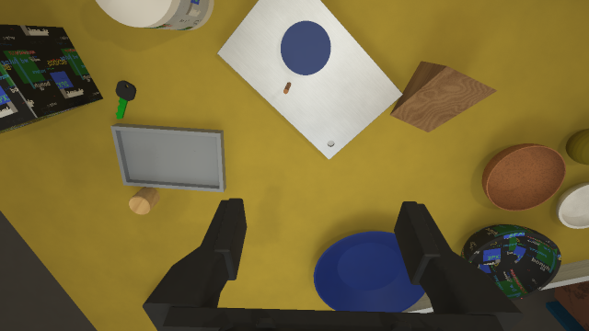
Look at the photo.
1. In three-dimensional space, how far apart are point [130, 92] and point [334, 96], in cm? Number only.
23
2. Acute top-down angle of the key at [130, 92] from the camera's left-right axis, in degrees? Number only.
61
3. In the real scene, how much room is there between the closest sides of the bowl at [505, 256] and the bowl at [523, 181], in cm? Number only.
2
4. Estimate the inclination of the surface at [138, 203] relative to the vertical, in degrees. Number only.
89
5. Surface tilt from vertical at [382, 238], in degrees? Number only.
57
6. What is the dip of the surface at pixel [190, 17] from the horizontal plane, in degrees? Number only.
90
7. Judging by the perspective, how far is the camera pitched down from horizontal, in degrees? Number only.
66
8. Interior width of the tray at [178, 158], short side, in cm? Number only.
7
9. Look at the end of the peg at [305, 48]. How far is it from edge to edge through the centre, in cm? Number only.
5
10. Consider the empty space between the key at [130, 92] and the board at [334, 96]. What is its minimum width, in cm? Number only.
11
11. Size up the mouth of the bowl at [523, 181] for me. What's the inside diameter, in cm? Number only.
8
